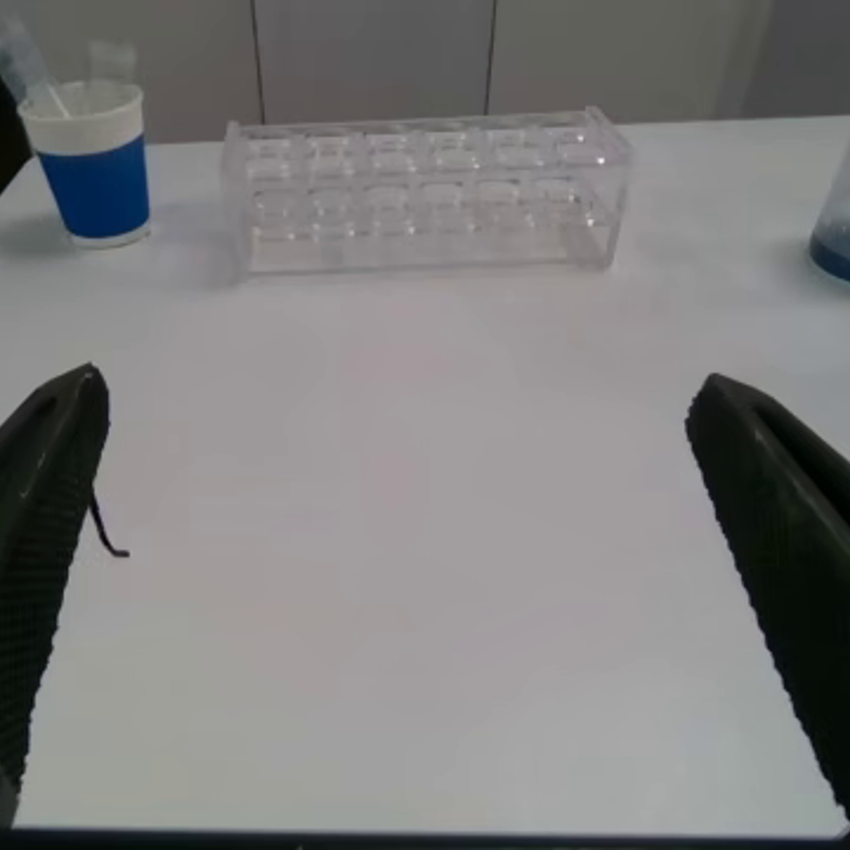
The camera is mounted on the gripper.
* **grip width for the blue-and-white paper cup at (90, 145):** 6 centimetres
* **the blue-and-white paper cup at (90, 145) len:** 11 centimetres
* **estimated depth of the blue-and-white paper cup at (90, 145):** 47 centimetres
